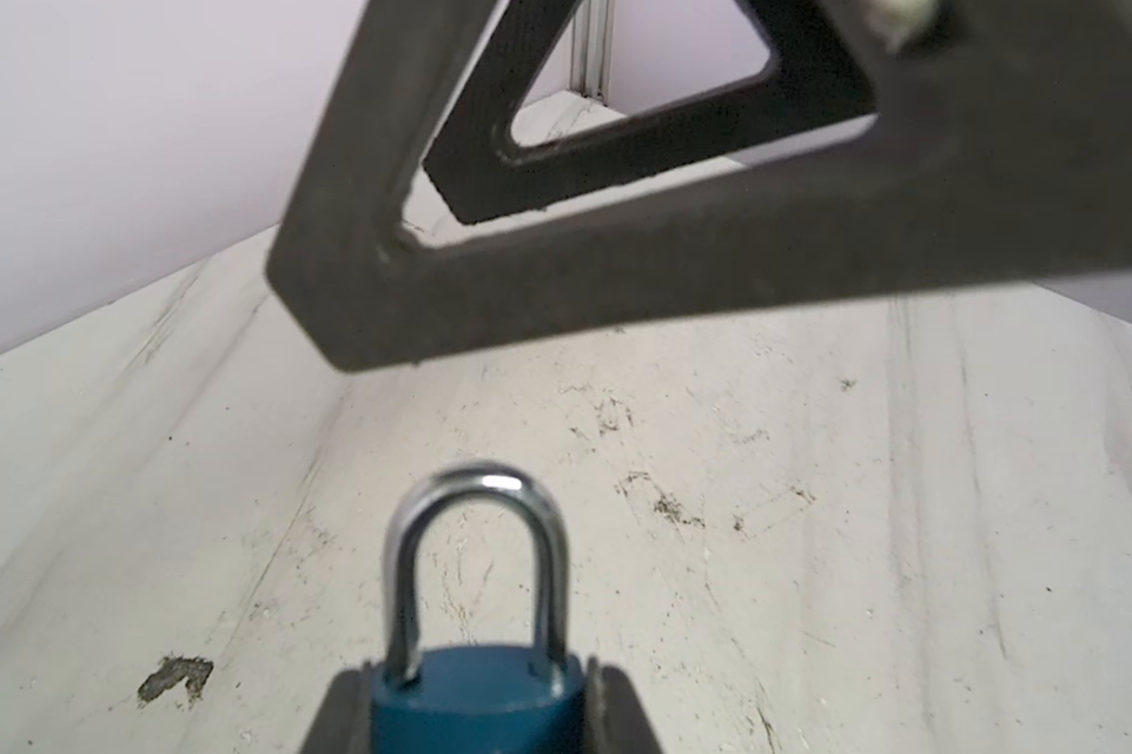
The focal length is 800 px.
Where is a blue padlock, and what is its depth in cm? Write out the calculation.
Pixel: (476, 712)
Edges: (373, 683), (583, 687)
Span in pixels = √((583 - 373)² + (687 - 683)²) = 210 px
True span ≈ 2.3 cm
Distance = focal length × true span / span in pixels = 800 × 2.3 / 210 = 8.8 cm
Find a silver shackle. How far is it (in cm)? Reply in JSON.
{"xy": [469, 481], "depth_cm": 9.1}
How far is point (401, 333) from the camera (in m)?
0.083
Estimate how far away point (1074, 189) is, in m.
0.052
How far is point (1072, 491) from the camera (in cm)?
43.4
